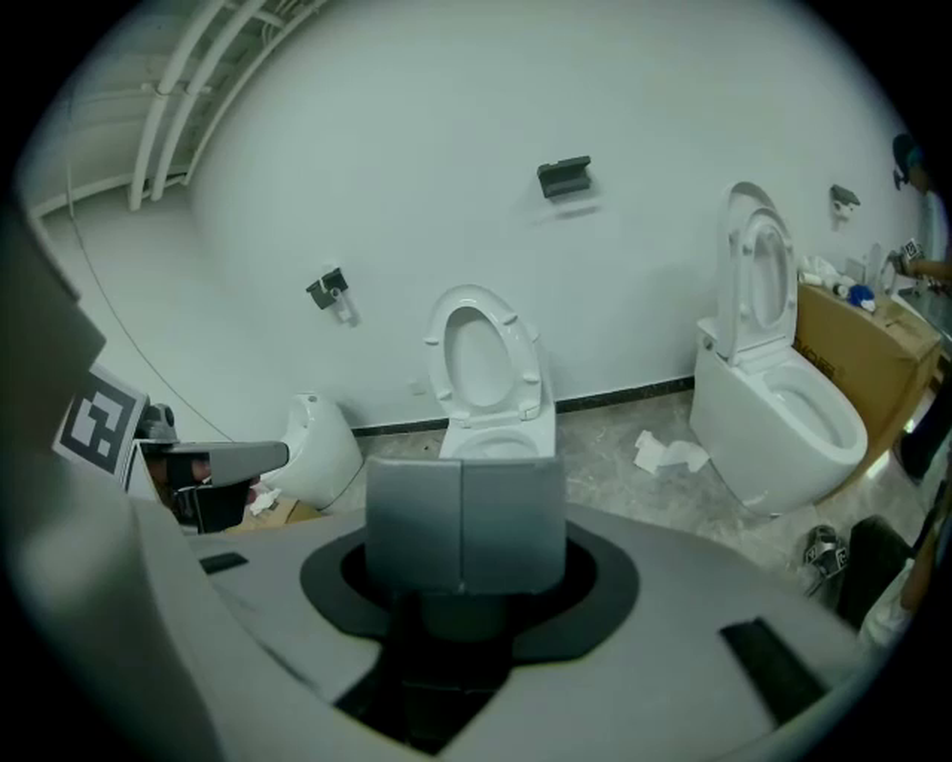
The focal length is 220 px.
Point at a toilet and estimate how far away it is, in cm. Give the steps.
Position in the image: (484, 353)
Edges: (431, 381), (545, 365)
Size in pixels = √((545 - 431)² + (381 - 365)²) = 115 px
Actual size ≈ 36.8 cm
Depth = focal length · actual size / size in pixels = 220 · 36.8 / 115 = 70.4 cm
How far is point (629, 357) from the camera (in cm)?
93.3
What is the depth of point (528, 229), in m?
0.725
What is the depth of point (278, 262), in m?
0.916
